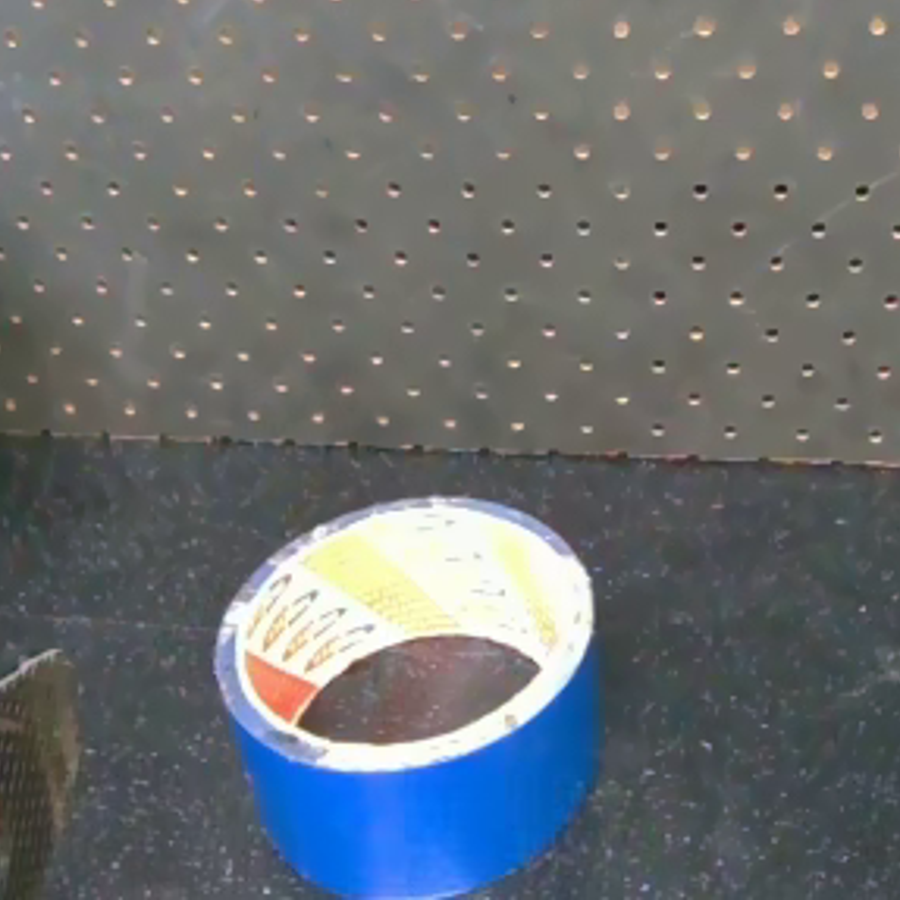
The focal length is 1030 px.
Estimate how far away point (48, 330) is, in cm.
39.5
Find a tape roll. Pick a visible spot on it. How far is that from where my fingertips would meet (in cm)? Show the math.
Where the fingertips would meet: pixel (552, 661), depth ≈ 9.9 cm
Tape roll: pixel (418, 760), depth ≈ 22.3 cm
Forward = object depth - fingertip depth = 22.3 - 9.9 = 12.4 cm
Right of the fingertips ≈ -2.9 cm
Down from the fingertips ≈ 6.0 cm
Total distance = √(forward² + right² + down²) = √(12.4² + (-2.9)² + 6.0²) = 14.1 cm
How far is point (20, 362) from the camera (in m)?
0.403
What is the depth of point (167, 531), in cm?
36.1
